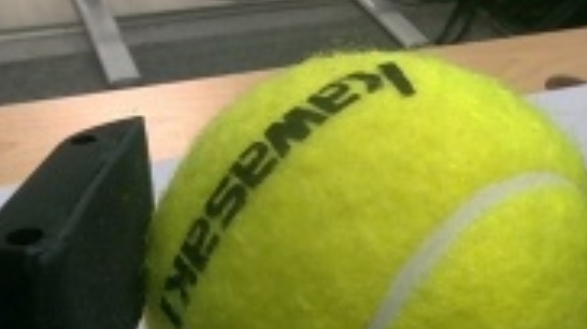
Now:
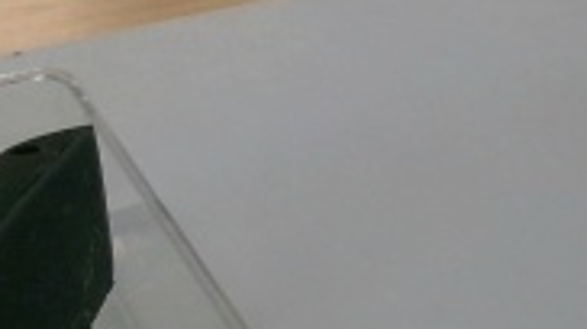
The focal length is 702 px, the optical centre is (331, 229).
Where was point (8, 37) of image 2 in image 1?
hidden
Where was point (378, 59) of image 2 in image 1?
hidden
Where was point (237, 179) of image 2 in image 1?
hidden
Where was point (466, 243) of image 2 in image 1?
out of view
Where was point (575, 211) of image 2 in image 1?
out of view
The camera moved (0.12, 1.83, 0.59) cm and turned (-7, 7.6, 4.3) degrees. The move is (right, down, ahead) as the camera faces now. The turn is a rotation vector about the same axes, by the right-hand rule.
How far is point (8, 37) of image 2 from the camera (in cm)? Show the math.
Same point in image 1: hidden, so can't triangulate
Estimated depth ≈ 38.3 cm
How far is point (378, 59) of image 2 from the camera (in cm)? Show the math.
Same point in image 1: hidden, so can't triangulate
Estimated depth ≈ 39.9 cm
